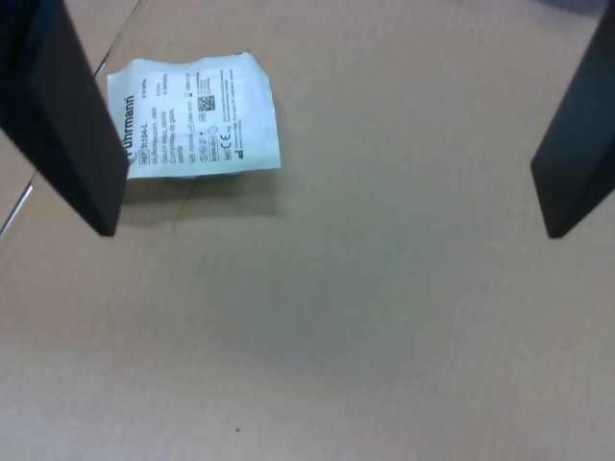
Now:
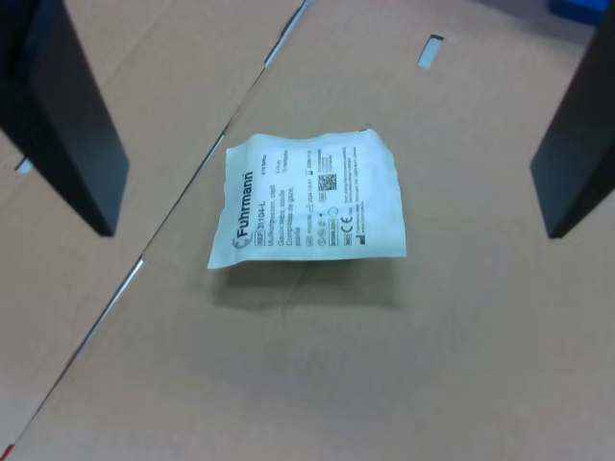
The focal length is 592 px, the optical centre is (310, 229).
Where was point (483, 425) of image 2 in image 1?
[353, 308]
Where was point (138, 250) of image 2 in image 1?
[27, 177]
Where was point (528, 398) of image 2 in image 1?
[389, 283]
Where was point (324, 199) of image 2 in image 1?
[204, 119]
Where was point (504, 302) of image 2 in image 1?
[371, 205]
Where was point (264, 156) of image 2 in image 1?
[144, 80]
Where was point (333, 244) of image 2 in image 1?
[214, 159]
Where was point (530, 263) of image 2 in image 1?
[393, 171]
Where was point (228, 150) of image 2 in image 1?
[109, 76]
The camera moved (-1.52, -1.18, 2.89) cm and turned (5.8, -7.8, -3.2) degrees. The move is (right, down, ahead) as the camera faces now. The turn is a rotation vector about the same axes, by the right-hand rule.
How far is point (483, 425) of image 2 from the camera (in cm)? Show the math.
Same point in image 1: (353, 308)
Lens distortion: small
With the camera's turn undone = (353, 308) rotated by (-5.8, 7.8, 3.2) degrees = (431, 377)
Disparity in x = 431 - 483 = -52 px
Pixels from centre = 431 - 310 = 121 px
Depth = (focal length * move right - pixels from centre * move ahead) / disparity = (592 * (-1.52) - 121 * 2.89) / (-52) = (-899.84 - 349.69) / (-52) = -1249.53 / (-52) = 24.0 cm
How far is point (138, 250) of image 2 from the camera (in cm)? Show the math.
Same point in image 1: (27, 177)
Lens distortion: small
With the camera's turn undone = (27, 177) rotated by (-5.8, 7.8, 3.2) degrees = (123, 226)
Disparity in y = 226 - 250 = -24 px
Pixels from centre = 226 - 229 = -3 px
Depth = (focal length * move down - pixels from centre * move ahead) / disparity = (592 * (-1.18) - (-3) * 2.89) / (-24) = (-698.56 - (-8.67)) / (-24) = -689.89 / (-24) = 28.7 cm
